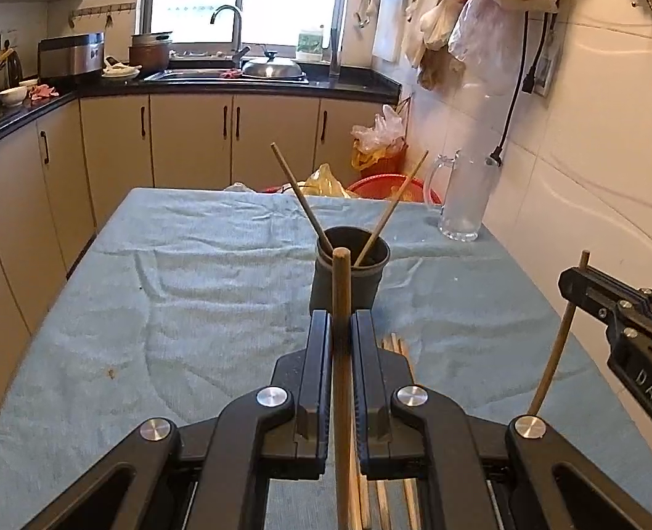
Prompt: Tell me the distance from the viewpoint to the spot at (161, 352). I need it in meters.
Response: 0.378 meters

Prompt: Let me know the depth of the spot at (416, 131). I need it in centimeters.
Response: 134.2 centimeters

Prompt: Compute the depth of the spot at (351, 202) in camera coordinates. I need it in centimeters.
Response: 73.6 centimeters

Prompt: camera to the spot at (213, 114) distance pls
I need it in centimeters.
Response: 145.4 centimeters

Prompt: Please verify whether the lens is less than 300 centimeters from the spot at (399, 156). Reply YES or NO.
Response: YES

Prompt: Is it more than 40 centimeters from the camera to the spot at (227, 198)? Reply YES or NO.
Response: YES

